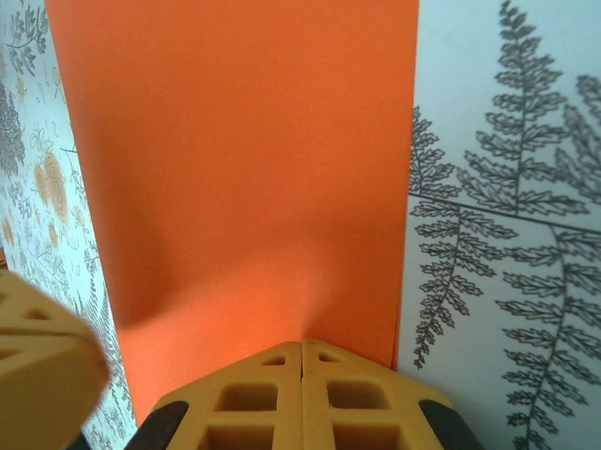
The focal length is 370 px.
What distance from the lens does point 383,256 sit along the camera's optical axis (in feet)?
0.235

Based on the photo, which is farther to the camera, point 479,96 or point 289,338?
point 289,338

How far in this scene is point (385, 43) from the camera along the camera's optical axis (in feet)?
0.202

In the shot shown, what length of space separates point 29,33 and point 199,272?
198 mm

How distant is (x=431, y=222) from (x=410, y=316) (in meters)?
0.019

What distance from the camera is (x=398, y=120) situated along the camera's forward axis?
64 millimetres

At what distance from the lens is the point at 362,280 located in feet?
0.250

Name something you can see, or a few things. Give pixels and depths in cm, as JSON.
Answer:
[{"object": "paper", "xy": [244, 159], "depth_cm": 9.1}]

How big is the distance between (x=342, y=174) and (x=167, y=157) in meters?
0.067

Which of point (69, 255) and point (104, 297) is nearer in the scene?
point (104, 297)

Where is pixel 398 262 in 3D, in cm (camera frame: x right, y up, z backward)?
(1.8, -0.7, -7.0)

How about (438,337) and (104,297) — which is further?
(104,297)

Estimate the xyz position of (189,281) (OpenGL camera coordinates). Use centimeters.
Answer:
(-3.8, -1.9, -12.4)

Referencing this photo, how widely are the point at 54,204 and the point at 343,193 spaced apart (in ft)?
0.827

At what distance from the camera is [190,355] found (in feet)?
0.439

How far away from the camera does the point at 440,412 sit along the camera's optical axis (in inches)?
2.38

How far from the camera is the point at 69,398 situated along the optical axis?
70 mm

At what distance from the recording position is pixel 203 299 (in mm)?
120
